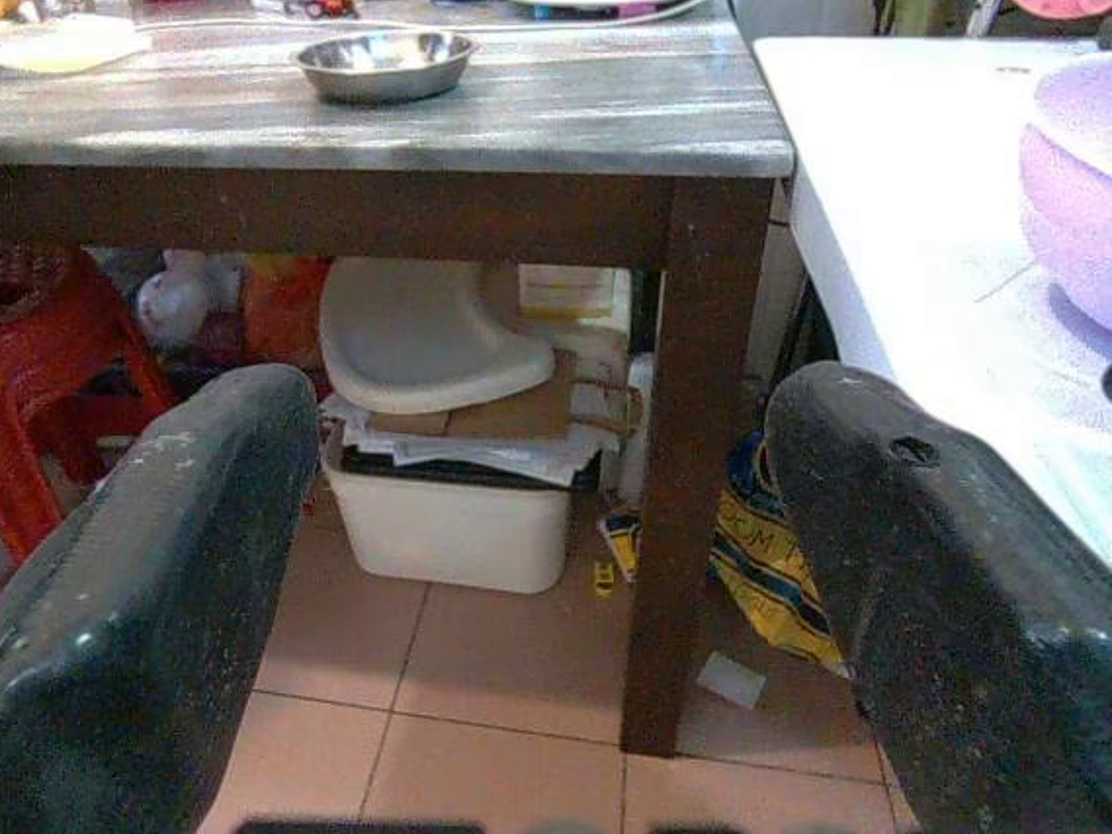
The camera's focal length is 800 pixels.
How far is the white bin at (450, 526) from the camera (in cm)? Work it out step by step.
Physical size: about 30.2 cm
Edge pixels: (335, 496), (563, 557)
Size in the image = sqrt((563 - 335)^2 + (557 - 496)^2) = 236 px
Depth = focal length * physical size / size in the image = 800 * 30.2 / 236 = 102.4 cm
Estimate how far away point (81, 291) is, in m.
0.909
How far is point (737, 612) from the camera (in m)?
1.035
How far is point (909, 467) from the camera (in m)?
0.073
